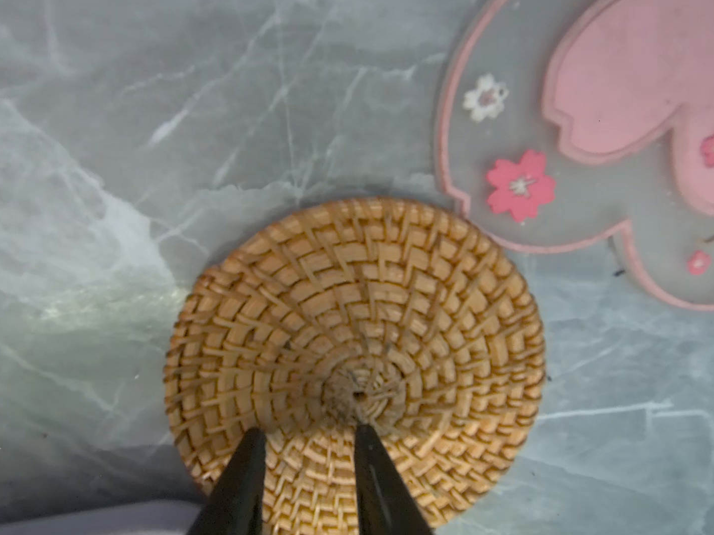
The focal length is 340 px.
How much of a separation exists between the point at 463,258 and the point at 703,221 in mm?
76

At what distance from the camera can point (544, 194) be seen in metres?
0.099

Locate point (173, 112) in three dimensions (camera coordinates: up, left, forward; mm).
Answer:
(34, 43, 73)

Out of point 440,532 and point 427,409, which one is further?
point 440,532

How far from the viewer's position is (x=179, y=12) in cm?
6.8

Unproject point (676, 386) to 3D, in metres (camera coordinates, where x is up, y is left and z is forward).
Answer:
(-0.037, -0.105, 0.131)

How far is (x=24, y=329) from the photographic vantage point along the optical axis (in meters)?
0.079

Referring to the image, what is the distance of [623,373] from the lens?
0.408 ft

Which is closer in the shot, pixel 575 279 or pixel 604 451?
pixel 575 279

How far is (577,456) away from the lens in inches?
5.16

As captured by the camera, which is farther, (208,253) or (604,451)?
(604,451)

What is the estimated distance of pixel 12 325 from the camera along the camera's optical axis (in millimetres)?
78

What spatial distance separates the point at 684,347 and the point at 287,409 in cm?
12.9

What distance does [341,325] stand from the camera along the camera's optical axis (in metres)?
0.091

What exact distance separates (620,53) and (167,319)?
0.133 m

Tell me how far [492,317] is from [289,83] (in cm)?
7.7

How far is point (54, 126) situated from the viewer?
6.8 centimetres

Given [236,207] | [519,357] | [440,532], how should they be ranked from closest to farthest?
[236,207]
[519,357]
[440,532]

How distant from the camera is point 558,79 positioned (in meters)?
0.091

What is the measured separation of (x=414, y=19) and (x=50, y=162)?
9.2cm

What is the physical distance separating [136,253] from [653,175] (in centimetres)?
14.1

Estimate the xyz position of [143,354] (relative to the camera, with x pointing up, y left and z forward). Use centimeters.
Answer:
(-2.3, 6.0, 8.8)

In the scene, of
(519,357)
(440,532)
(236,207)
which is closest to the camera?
(236,207)
